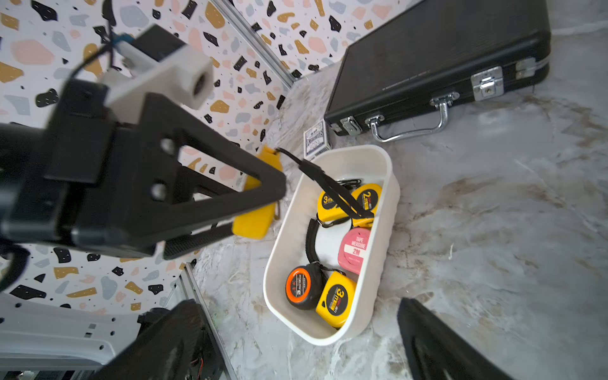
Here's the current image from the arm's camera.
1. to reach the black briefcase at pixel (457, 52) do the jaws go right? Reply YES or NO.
YES
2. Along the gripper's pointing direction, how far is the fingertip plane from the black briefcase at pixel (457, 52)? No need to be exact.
approximately 26 centimeters
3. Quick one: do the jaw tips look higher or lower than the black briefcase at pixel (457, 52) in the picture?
lower
